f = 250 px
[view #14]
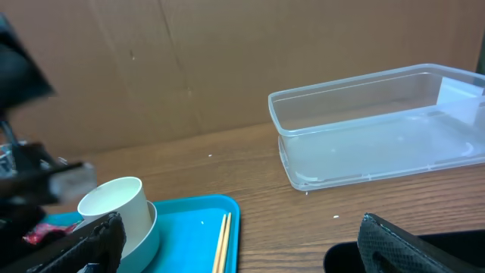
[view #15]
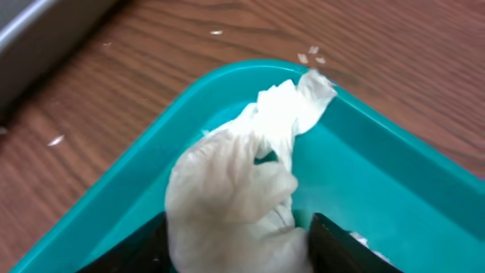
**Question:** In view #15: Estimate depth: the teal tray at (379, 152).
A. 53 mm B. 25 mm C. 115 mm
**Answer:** C.

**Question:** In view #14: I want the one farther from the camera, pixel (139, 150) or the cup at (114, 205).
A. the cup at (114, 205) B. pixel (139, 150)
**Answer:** B.

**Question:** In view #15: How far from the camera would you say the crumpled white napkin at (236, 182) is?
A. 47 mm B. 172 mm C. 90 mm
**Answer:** C.

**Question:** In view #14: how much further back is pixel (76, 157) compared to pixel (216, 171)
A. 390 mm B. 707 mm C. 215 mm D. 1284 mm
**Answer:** C.

